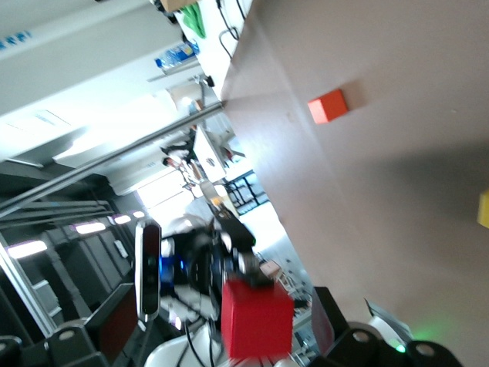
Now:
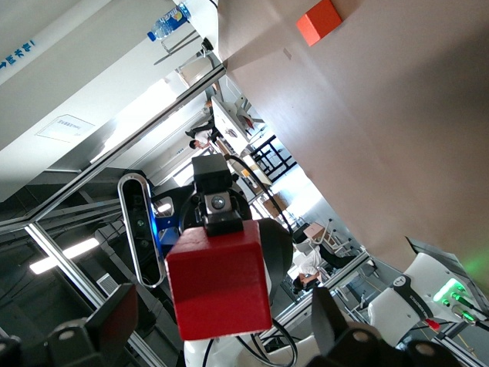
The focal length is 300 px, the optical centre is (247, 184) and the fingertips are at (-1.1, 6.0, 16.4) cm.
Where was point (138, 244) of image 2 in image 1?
[146, 280]
